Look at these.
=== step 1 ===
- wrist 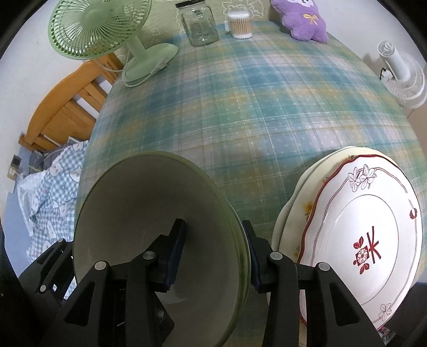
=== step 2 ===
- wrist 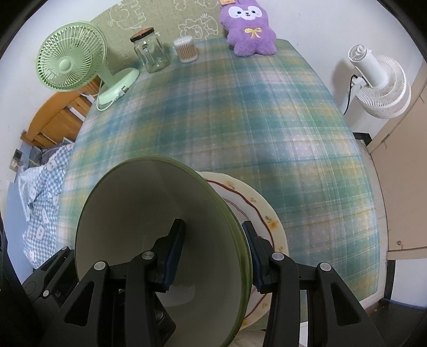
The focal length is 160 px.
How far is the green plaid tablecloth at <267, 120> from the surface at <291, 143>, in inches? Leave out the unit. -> 2.3
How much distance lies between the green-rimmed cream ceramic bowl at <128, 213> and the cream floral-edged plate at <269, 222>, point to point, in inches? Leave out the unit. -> 5.4
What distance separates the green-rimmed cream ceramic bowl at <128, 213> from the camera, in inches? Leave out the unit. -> 4.6
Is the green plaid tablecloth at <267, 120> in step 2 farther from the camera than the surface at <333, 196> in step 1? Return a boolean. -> true
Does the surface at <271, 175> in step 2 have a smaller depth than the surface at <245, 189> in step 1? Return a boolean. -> false
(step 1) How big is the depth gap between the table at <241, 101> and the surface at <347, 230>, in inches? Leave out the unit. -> 4.2
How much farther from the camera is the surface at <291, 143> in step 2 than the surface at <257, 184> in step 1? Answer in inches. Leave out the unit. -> 2.5
